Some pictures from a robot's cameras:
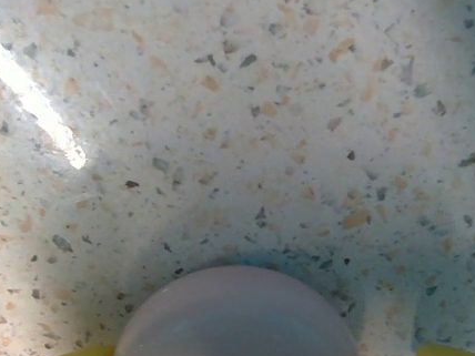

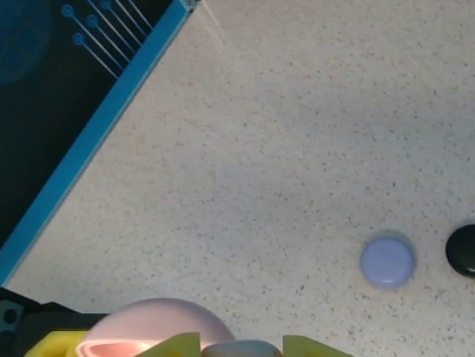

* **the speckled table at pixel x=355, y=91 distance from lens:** 55.3 centimeters.
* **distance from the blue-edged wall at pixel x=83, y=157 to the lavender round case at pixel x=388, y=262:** 49.9 centimeters.
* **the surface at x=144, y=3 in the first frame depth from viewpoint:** 7.4 centimeters.
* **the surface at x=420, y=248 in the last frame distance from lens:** 43.2 centimeters.
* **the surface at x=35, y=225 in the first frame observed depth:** 8.7 centimeters.
